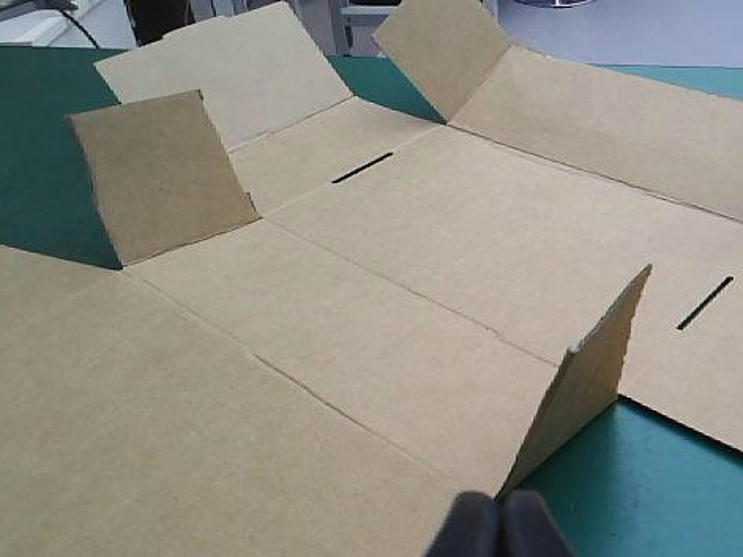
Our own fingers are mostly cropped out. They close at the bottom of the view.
Prompt: How far does the board at (458, 269) lie from the point of view of this shot, in centimetres? Reply in plain English.
Response: 46.7 cm.

Prompt: The gripper needs to line up with the board at (458, 269); what side-to-side move does that take, in centimetres? Reply in plain English.
Response: Best guess: 2.1 cm left.

